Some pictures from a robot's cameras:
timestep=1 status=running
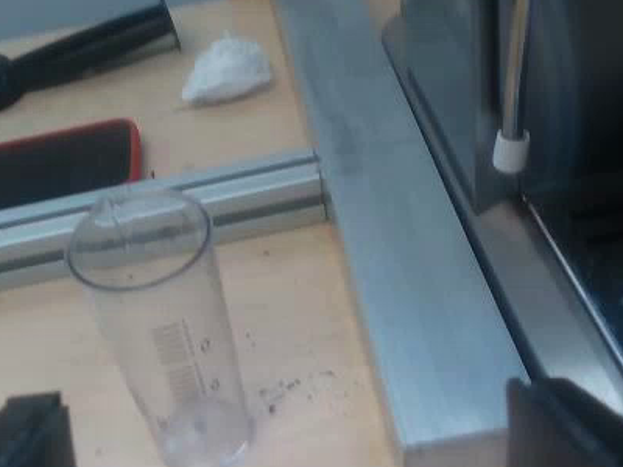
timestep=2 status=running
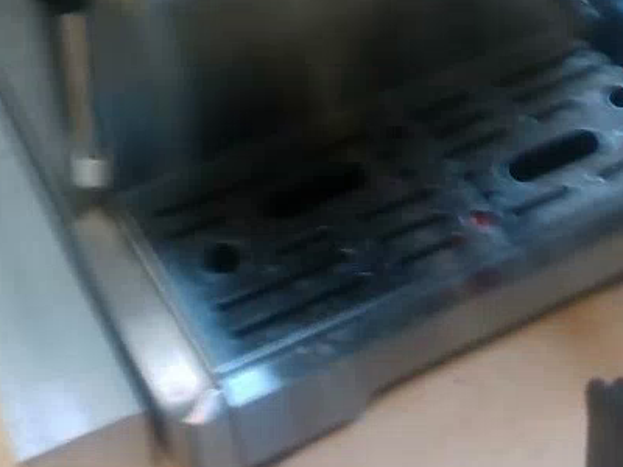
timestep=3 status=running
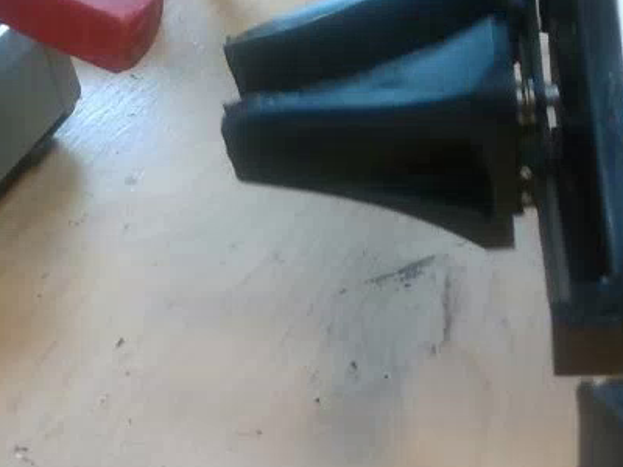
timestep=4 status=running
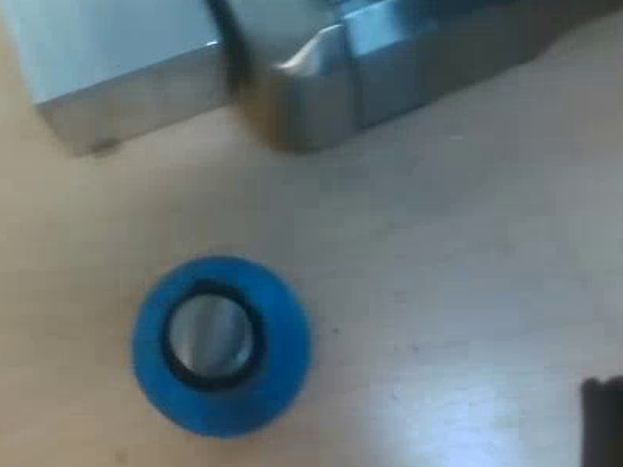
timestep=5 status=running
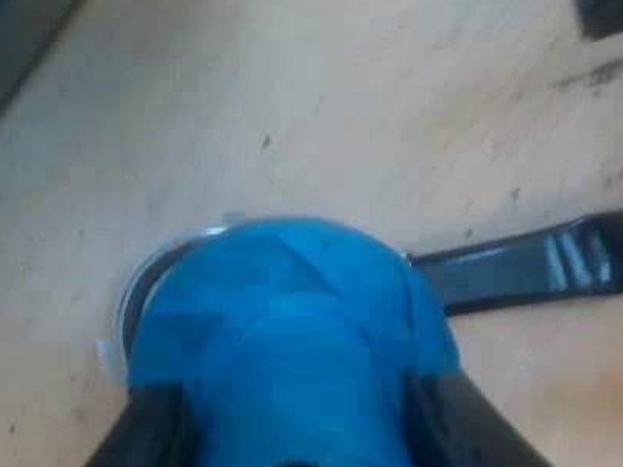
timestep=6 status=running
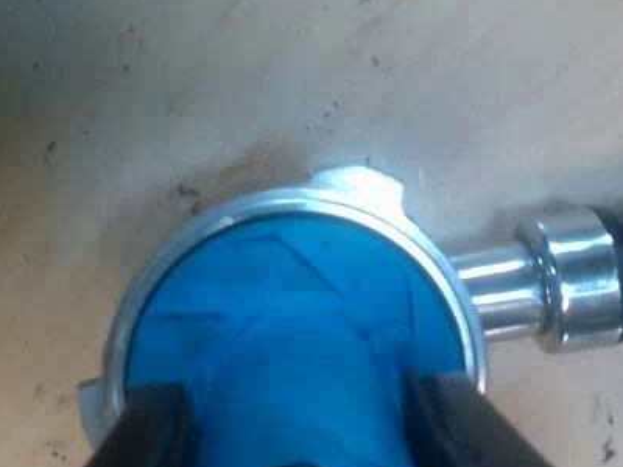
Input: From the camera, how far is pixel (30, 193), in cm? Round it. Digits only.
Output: 17
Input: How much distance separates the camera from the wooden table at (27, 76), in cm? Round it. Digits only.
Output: 17
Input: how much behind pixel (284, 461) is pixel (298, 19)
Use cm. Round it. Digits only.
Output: 9
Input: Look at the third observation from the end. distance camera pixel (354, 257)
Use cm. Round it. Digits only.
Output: 29
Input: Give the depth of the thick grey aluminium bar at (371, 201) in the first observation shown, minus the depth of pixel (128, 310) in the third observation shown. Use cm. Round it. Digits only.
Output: 8
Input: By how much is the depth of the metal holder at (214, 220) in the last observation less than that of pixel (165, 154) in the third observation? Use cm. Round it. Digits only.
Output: 26
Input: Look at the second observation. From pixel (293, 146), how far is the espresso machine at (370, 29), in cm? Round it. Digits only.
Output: 7
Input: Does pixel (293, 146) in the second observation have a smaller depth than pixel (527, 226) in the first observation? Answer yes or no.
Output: no
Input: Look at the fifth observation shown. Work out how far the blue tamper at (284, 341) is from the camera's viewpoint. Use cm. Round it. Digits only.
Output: 12
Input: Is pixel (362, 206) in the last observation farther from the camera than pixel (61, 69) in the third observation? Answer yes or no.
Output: no
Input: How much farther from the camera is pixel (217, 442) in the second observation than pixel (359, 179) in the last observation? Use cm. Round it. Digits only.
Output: 19
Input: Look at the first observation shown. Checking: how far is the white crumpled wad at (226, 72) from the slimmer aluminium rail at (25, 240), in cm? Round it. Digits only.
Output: 18
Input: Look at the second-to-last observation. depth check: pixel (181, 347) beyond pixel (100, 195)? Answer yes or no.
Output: no
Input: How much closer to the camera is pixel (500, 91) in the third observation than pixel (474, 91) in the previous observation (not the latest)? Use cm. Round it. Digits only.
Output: 13
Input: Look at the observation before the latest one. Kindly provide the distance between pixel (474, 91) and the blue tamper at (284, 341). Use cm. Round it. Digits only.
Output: 22
